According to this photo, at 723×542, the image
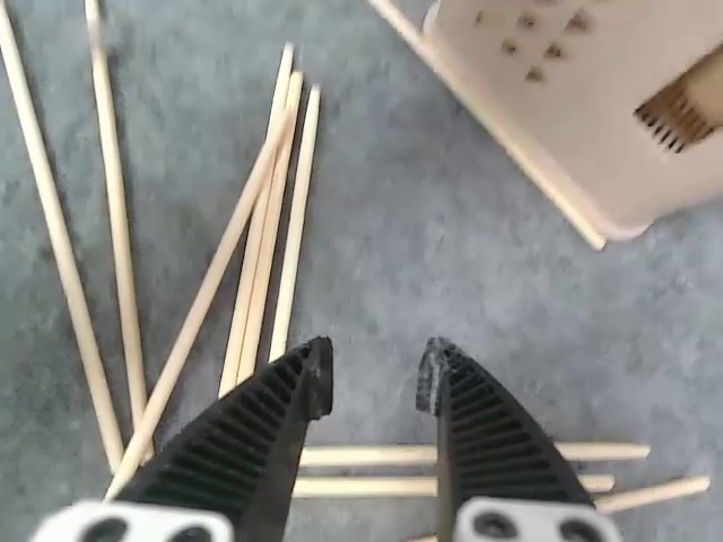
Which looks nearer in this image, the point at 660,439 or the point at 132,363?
the point at 132,363

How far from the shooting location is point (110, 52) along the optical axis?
212mm

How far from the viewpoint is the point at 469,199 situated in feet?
0.750

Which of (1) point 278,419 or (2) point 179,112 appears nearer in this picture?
(1) point 278,419

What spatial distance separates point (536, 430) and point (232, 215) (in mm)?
151

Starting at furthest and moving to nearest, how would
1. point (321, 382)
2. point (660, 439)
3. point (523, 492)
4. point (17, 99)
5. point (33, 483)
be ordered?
point (660, 439), point (17, 99), point (33, 483), point (321, 382), point (523, 492)

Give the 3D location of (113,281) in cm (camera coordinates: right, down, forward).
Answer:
(-9.9, 0.4, 19.6)

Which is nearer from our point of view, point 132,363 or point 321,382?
point 321,382

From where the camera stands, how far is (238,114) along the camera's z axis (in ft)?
0.712

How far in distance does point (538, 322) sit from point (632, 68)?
10.5 centimetres

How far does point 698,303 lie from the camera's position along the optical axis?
0.239 meters

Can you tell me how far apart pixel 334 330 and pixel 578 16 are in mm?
143

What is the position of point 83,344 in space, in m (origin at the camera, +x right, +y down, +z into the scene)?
(-0.105, 0.027, 0.186)

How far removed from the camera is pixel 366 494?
0.194 metres

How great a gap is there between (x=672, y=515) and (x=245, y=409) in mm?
205

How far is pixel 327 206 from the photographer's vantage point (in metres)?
0.216

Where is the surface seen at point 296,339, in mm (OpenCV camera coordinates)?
(-30, 27, 203)

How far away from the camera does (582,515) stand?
75 mm

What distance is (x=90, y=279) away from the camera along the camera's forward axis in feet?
0.638

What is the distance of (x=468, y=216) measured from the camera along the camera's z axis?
0.745 feet

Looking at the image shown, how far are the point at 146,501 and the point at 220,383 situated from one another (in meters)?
0.118

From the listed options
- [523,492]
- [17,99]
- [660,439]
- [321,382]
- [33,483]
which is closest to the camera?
[523,492]

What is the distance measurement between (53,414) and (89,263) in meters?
0.056
